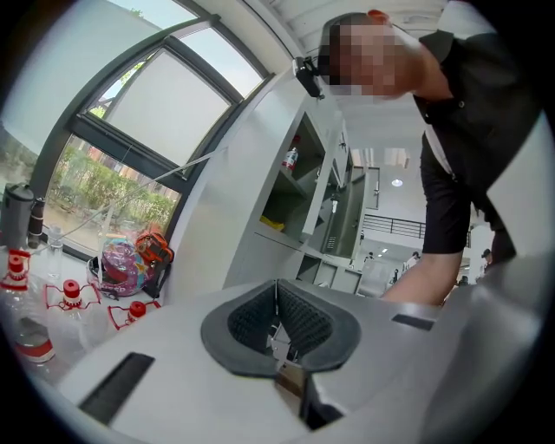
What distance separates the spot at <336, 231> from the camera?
0.658 m
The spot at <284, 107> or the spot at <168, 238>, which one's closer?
the spot at <284, 107>
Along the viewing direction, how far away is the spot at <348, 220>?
0.583 m
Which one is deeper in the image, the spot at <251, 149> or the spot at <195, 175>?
the spot at <195, 175>
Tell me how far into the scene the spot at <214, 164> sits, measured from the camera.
0.648 m
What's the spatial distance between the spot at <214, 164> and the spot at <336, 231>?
0.753 m
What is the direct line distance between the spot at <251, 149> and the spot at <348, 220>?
0.524 m
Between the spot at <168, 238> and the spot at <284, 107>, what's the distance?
0.914 m
